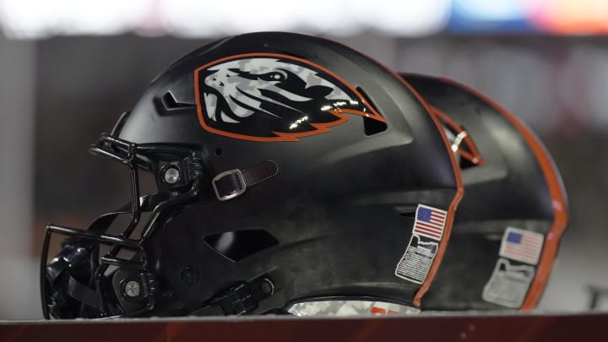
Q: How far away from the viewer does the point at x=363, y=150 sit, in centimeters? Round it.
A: 96 centimeters
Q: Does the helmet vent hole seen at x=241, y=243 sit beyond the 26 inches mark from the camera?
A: yes
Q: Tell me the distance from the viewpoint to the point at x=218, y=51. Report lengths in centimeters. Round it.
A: 100 centimeters
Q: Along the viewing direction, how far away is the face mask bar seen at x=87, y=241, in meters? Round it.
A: 1.04 meters
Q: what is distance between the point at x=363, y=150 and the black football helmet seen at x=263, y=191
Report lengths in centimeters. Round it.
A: 8 centimeters
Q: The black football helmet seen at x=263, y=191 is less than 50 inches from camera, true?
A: yes
